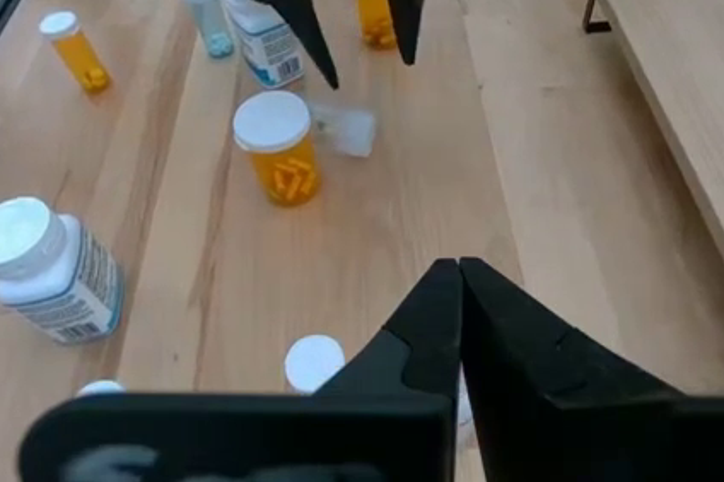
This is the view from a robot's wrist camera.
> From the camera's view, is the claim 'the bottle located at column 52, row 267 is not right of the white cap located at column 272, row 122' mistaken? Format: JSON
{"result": "no"}
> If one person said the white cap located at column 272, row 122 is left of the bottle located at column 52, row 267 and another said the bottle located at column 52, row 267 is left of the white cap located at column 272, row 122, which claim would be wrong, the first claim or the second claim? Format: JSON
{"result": "the first claim"}
